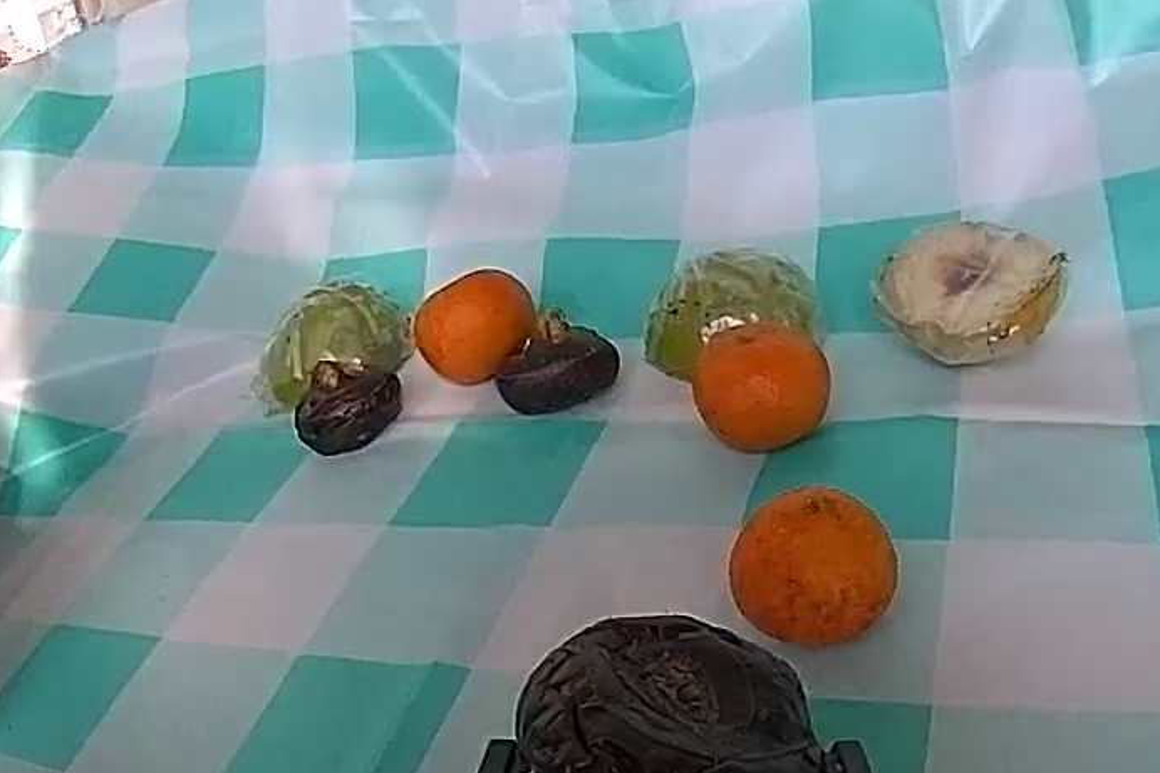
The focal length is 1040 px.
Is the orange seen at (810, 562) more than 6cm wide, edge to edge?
no
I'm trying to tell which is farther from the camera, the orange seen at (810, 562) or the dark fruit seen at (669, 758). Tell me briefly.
The orange, I'd say.
